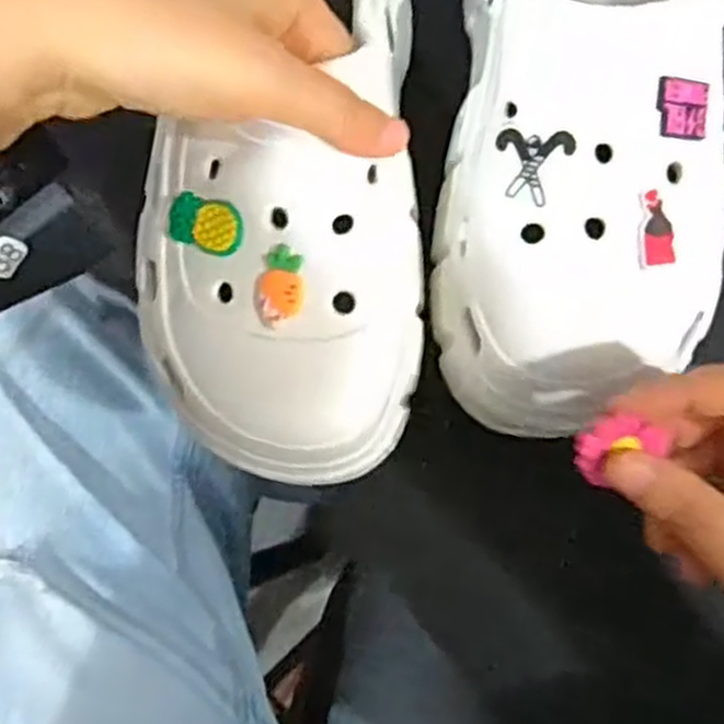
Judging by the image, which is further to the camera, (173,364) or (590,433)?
(173,364)

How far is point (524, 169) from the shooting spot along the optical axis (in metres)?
0.298

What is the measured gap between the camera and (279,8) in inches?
10.46

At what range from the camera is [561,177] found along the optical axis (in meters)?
0.299

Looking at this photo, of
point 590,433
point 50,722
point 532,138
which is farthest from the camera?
point 50,722

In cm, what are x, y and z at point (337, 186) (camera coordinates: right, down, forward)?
(-0.8, -5.9, 29.4)

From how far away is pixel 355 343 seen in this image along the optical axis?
0.306m

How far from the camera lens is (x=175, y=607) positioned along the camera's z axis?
49.9cm

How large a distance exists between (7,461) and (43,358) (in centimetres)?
5.9

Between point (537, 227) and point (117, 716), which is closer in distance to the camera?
point (537, 227)

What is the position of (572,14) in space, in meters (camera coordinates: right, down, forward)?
(0.075, -0.123, 0.303)

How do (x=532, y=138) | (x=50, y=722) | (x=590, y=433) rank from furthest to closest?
1. (x=50, y=722)
2. (x=532, y=138)
3. (x=590, y=433)

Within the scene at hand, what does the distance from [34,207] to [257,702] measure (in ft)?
1.236

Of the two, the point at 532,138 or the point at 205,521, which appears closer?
the point at 532,138

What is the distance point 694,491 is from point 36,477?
0.351m

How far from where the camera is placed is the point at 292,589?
1.122 metres

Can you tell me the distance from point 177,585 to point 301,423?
0.235 meters

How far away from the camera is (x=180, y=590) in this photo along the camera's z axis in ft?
1.646

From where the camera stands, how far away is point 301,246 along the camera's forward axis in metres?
0.299

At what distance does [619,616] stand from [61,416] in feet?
1.118

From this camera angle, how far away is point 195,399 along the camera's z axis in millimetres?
317

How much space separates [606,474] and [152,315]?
177 millimetres

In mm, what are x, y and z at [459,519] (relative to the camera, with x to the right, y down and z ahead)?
(65, 105, 566)
